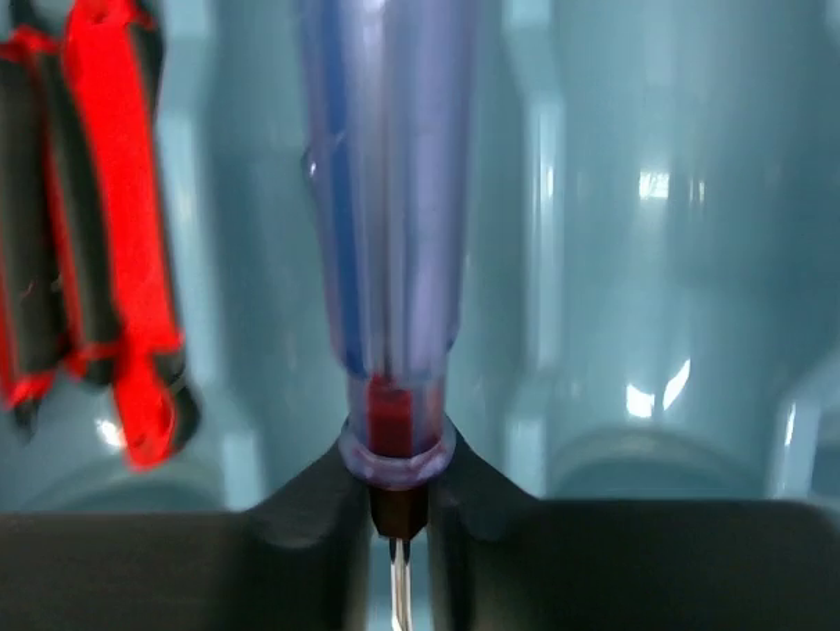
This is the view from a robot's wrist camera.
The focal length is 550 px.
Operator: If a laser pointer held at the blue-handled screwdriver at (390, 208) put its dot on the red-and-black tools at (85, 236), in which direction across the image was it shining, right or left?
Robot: left
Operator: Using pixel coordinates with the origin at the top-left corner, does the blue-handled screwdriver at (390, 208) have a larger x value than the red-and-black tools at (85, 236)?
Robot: yes
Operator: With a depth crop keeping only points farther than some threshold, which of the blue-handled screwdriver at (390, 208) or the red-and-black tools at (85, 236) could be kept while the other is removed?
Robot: the red-and-black tools
